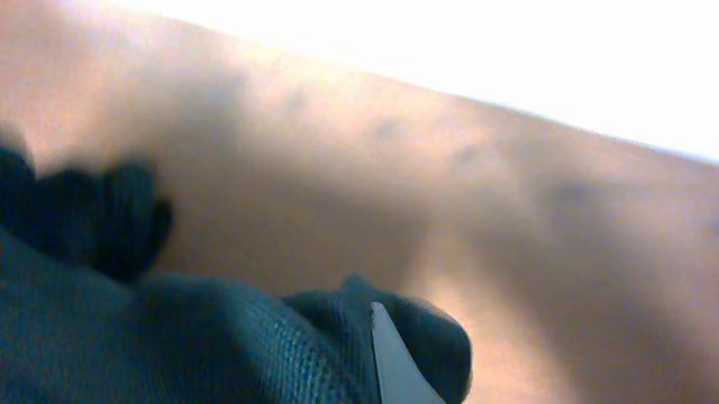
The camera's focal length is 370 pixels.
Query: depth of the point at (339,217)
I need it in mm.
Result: about 350 mm
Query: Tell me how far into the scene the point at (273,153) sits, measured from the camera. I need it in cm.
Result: about 38.8 cm
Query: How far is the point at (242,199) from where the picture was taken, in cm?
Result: about 36.6 cm
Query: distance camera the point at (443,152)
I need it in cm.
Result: about 37.5 cm
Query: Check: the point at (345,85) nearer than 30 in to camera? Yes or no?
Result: yes
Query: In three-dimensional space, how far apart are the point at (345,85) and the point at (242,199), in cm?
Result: about 17.6 cm
